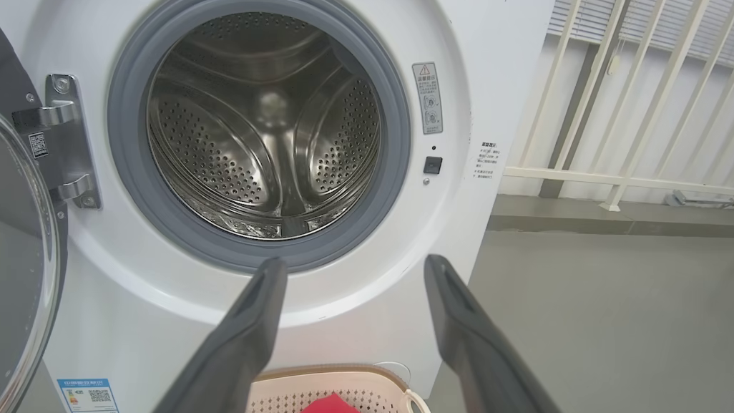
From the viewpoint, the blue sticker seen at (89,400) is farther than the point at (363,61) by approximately 94 millimeters.
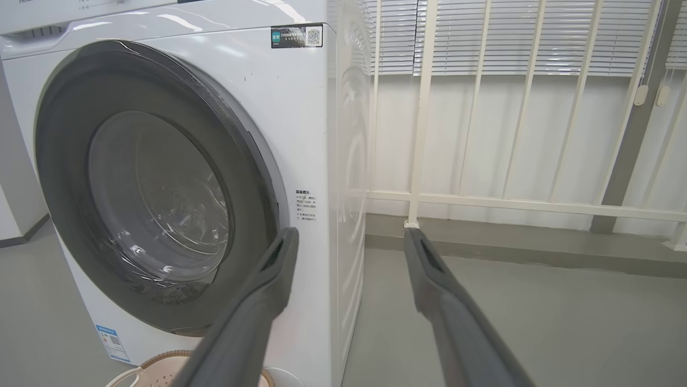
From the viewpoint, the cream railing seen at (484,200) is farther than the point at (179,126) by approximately 770 millimeters.
